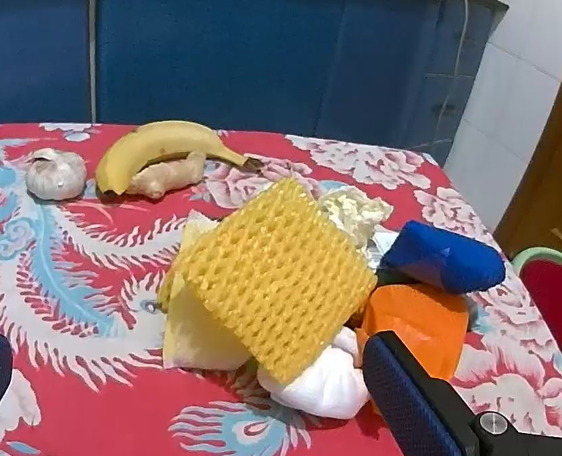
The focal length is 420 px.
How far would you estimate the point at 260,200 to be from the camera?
0.210m

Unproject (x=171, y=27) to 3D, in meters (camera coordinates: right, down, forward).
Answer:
(-0.147, -0.289, 0.535)

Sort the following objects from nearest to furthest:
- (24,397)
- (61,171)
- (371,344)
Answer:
1. (371,344)
2. (24,397)
3. (61,171)

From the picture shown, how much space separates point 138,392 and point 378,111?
36.15 inches

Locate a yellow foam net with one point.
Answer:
(278, 271)

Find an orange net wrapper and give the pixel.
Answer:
(416, 323)

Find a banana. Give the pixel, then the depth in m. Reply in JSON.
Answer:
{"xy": [161, 152], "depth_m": 0.384}

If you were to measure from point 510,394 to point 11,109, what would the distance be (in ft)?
2.065

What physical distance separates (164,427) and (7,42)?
0.477 metres

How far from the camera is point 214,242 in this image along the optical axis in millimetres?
202

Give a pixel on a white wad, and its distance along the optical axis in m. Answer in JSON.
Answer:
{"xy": [320, 382], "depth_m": 0.207}

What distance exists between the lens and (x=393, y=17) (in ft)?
2.682

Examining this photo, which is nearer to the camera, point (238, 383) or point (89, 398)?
point (89, 398)

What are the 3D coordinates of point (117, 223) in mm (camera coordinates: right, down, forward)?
(-131, -3, 316)

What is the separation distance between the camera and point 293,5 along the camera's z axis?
0.641m

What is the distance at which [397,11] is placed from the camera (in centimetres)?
81.2

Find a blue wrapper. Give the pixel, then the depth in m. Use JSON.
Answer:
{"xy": [443, 257], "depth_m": 0.248}

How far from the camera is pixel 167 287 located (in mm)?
254

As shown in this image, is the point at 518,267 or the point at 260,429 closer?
the point at 260,429

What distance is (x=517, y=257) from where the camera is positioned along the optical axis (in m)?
0.434

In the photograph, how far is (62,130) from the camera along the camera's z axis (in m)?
0.418

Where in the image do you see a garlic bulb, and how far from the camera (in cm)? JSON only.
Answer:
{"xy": [56, 173], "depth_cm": 30.4}

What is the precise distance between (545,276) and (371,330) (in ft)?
1.244
